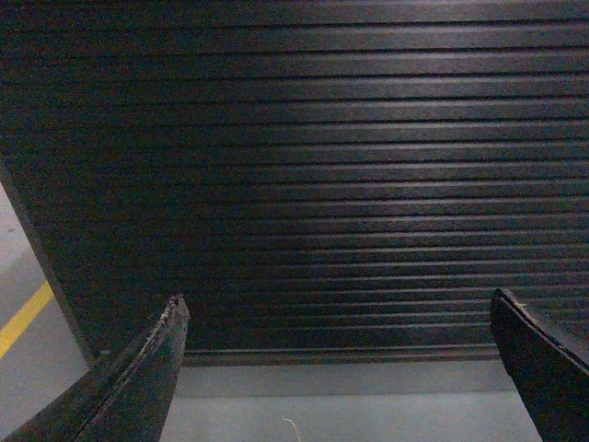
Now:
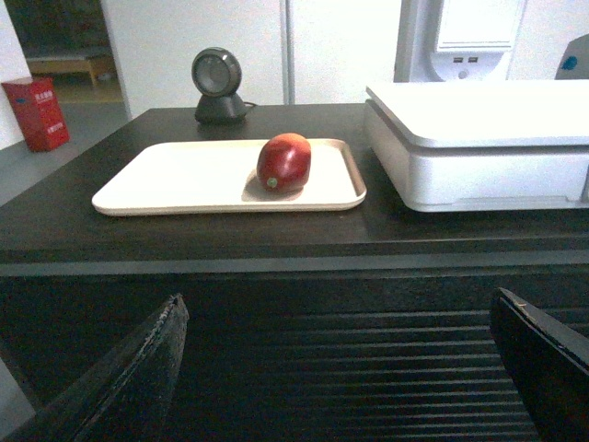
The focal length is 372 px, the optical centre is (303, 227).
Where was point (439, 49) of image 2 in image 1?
out of view
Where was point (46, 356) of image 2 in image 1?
[70, 238]
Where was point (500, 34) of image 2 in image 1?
out of view
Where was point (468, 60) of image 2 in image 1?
out of view
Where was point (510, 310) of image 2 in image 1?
on the gripper
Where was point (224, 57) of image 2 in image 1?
out of view
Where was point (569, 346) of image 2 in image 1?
on the gripper
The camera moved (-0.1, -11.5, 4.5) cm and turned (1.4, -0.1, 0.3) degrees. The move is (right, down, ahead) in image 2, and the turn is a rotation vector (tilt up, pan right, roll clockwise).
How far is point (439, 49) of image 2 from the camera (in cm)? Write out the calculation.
Match in image 1: out of view, so can't triangulate
Depth ≈ 57.4 cm
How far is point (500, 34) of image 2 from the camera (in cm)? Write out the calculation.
Match in image 1: out of view, so can't triangulate
Depth ≈ 56.6 cm
